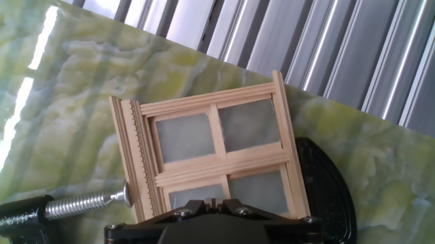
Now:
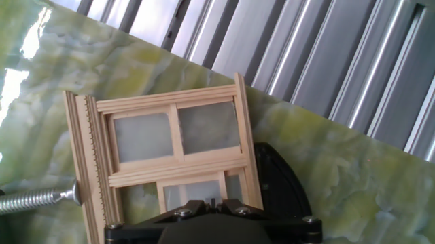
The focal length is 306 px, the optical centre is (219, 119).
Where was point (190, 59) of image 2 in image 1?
[225, 60]
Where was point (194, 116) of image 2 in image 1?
[233, 114]
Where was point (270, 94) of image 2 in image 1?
[304, 90]
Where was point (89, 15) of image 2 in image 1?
[126, 22]
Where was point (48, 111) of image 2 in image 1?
[91, 117]
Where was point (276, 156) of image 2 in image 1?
[317, 150]
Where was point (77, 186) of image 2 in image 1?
[127, 188]
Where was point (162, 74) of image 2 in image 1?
[200, 76]
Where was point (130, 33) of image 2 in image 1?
[167, 38]
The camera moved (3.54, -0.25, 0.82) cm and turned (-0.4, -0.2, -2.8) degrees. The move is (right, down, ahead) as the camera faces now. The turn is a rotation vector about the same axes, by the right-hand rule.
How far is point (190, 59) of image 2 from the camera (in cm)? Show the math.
Match in image 1: (225, 60)
Lens distortion: small
Corrected for the turn = (225, 60) rotated by (0.4, 0.2, 2.8) degrees = (229, 58)
Parallax in x = 229 - 190 = 39 px
Pixels from centre = 229 - 219 = 10 px
Depth = (focal length · move right - pixels from centre · move ahead) / parallax = (306 · 3.54 - 10 · 0.82) / 39 = (1083.24 - 8.2) / 39 = 1075.04 / 39 = 27.6 cm
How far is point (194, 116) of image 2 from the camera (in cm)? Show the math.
Match in image 1: (233, 114)
Lens distortion: small
Corrected for the turn = (233, 114) rotated by (0.4, 0.2, 2.8) degrees = (234, 113)
Parallax in x = 234 - 194 = 40 px
Pixels from centre = 234 - 219 = 15 px
Depth = (focal length · move right - pixels from centre · move ahead) / parallax = (306 · 3.54 - 15 · 0.82) / 40 = (1083.24 - 12.3) / 40 = 1070.94 / 40 = 26.8 cm
